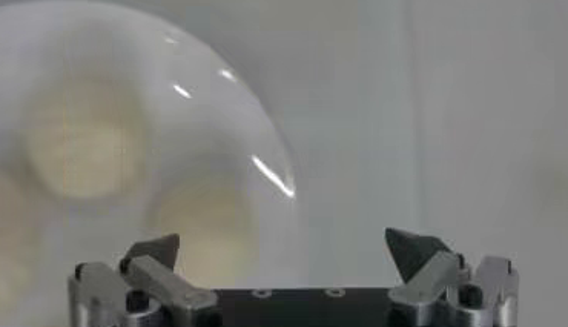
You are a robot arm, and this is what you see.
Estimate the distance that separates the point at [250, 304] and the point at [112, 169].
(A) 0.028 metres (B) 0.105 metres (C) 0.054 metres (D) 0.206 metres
D
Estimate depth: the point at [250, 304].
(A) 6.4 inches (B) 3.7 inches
A
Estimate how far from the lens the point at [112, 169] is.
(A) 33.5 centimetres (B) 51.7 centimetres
A
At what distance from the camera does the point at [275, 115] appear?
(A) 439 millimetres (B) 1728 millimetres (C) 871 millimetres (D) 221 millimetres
A
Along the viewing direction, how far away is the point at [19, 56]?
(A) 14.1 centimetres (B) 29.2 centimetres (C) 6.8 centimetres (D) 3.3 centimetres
B
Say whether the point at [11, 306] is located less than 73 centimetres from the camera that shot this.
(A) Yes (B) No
A
